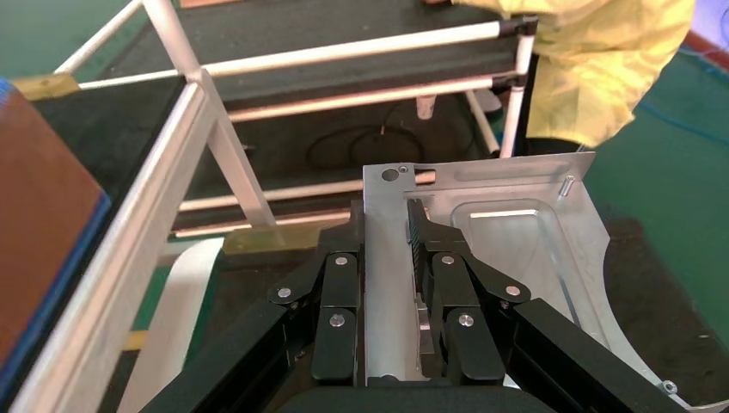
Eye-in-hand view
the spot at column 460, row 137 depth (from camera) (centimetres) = 124.2
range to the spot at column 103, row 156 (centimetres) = 31.5
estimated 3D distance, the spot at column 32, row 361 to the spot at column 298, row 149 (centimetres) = 113.6
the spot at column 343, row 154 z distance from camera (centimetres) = 124.9
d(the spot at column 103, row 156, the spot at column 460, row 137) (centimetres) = 108.9
